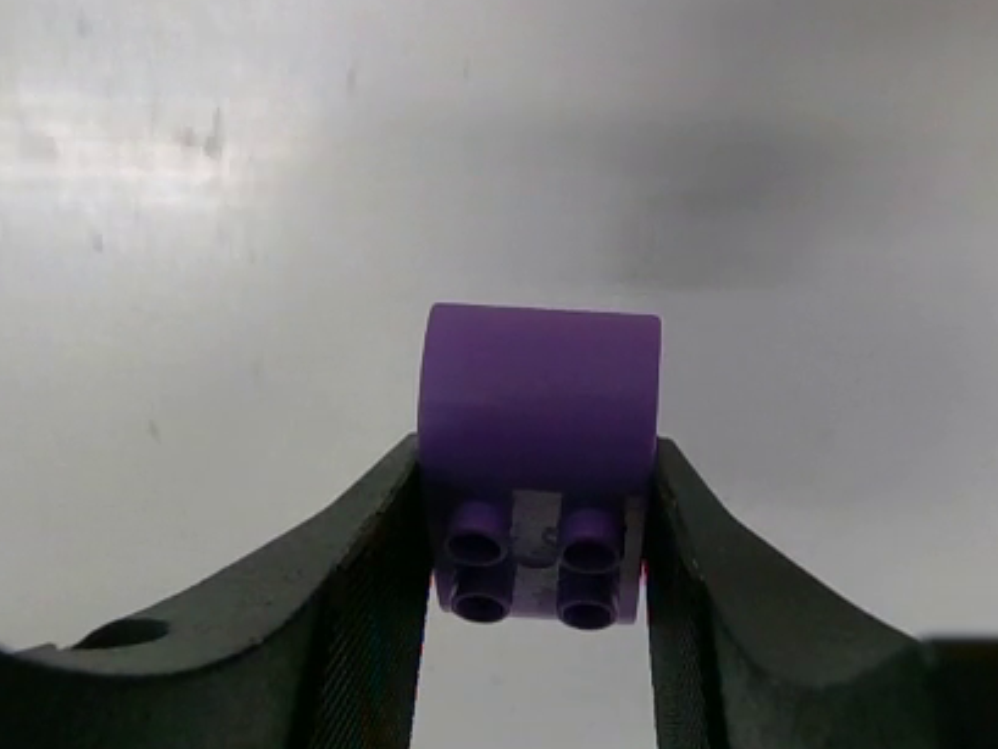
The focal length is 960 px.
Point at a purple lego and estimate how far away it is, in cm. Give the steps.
Location: (535, 398)
Edge pixels: (420, 462), (649, 474)
Size in pixels = sqrt((649 - 420)^2 + (474 - 462)^2) = 229 px
Actual size ≈ 3.0 cm
Distance = focal length * actual size / size in pixels = 960 * 3.0 / 229 = 12.6 cm
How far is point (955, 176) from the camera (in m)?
0.224
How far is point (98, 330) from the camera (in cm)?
22.5
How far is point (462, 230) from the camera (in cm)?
22.1
